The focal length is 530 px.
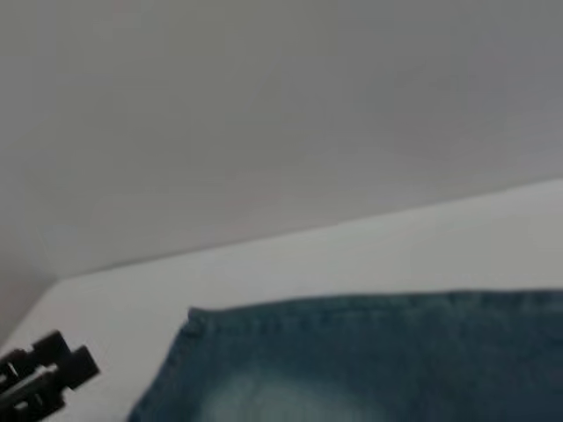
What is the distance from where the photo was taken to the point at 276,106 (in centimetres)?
40.6

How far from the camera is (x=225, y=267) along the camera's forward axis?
0.549m

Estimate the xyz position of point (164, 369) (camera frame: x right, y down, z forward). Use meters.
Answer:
(-0.108, 0.139, 0.471)

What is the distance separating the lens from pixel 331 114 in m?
0.396

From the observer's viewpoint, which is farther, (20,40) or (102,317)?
(102,317)

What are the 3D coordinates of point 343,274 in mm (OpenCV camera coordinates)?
(46, 52, 435)

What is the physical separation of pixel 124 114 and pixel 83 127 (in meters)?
0.056

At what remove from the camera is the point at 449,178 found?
409 millimetres

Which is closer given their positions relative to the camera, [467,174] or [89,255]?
[467,174]

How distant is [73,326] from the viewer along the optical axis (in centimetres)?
65.9

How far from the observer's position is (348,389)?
342 mm

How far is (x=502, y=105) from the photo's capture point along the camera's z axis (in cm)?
34.7

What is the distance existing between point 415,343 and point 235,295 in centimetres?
21.3

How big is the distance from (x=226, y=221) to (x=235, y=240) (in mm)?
30

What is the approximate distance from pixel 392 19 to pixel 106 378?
424mm

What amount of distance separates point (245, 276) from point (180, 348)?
0.090 m

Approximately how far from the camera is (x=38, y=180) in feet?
1.941

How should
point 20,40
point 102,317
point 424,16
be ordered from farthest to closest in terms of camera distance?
1. point 102,317
2. point 20,40
3. point 424,16

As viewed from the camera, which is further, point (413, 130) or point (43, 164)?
point (43, 164)

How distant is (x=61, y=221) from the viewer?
2.132 feet

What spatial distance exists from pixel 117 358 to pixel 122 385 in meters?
0.048

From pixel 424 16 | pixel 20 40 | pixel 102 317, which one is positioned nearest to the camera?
pixel 424 16

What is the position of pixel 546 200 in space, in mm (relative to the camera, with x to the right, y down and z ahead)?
(178, -7, 369)
